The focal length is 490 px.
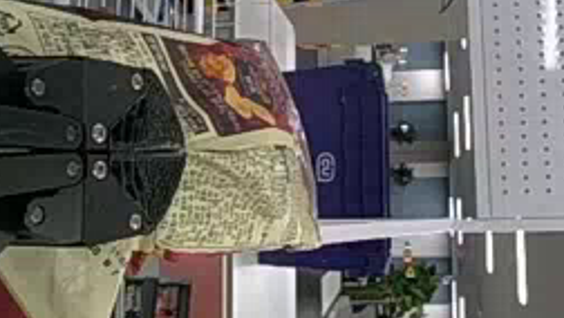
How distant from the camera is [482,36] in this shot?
55.4 cm

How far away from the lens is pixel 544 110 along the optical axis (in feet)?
1.757

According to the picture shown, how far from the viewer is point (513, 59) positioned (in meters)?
0.546

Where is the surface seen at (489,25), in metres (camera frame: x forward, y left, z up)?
(0.555, -0.250, 0.161)

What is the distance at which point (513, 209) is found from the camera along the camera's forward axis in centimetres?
53.3

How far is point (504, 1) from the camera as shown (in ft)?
1.797

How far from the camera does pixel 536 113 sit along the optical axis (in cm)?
53.7

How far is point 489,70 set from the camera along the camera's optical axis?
550 millimetres

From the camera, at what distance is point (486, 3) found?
1.815 ft

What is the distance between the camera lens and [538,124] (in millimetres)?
536
